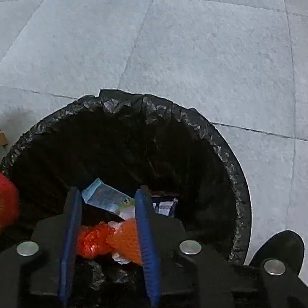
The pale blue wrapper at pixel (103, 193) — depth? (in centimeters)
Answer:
roughly 48.7 cm
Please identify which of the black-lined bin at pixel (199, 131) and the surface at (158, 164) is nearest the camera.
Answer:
the black-lined bin at pixel (199, 131)
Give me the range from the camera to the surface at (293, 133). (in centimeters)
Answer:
roughly 64.3 cm
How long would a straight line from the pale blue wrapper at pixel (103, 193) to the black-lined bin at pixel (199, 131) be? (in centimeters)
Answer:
roughly 22.5 cm
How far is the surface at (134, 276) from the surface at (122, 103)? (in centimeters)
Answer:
roughly 31.6 cm
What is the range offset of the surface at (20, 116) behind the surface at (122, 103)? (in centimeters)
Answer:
roughly 38.9 cm
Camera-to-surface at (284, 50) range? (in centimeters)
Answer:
roughly 74.9 cm
